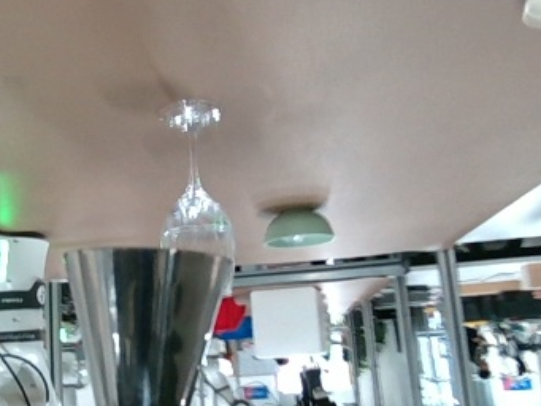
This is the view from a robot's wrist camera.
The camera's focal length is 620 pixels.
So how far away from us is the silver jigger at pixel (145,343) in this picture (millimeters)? Around 131mm.
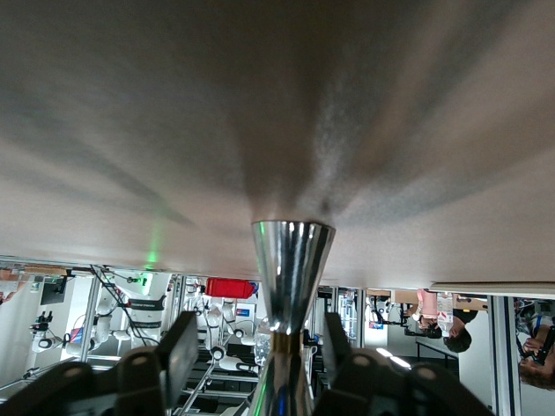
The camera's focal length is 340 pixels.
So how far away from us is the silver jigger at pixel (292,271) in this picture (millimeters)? Around 152mm.
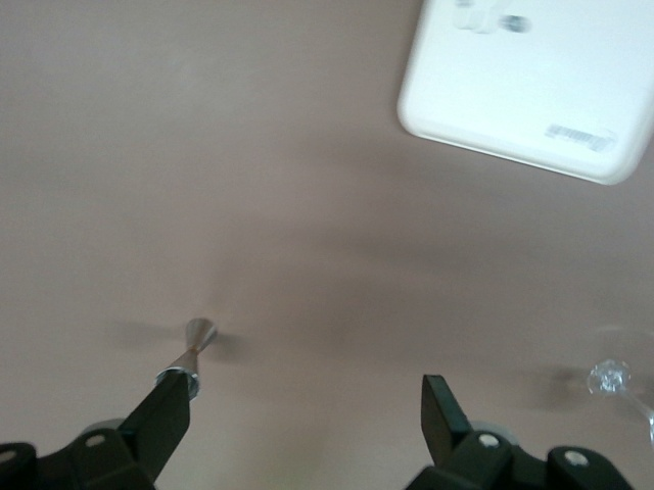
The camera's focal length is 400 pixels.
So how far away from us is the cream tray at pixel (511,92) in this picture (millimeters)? Around 455mm.
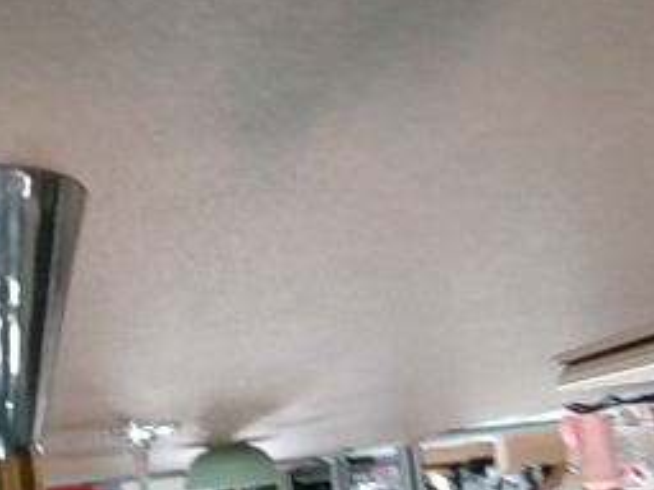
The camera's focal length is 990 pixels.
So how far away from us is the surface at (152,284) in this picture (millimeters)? Around 265mm.
